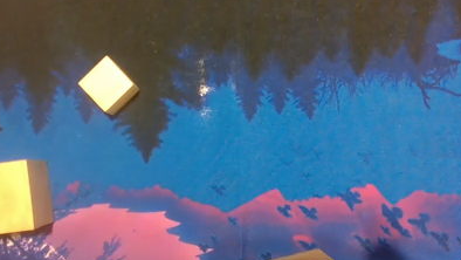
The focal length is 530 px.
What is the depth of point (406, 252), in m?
0.425
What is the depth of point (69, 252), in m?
0.426
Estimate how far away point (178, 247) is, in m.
0.425
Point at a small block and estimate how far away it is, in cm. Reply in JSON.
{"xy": [105, 83], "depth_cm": 39.5}
